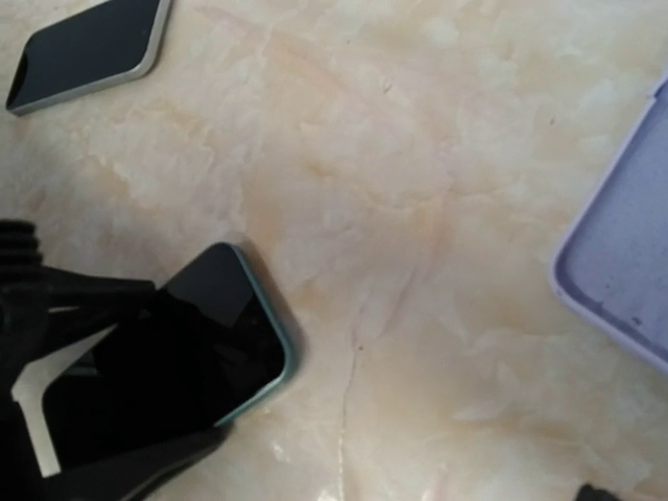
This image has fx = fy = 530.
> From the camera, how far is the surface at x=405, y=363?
Around 199 millimeters
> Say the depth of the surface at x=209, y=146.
Around 265 millimeters
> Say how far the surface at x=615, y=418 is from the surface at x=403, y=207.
Around 113 millimeters
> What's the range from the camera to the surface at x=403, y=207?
Around 216 millimeters
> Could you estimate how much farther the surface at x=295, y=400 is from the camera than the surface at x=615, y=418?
Around 48 millimeters
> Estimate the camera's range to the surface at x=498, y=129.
Around 208 millimeters
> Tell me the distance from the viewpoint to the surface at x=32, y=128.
Around 336 millimeters
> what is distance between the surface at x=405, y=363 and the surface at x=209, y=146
Around 147 millimeters
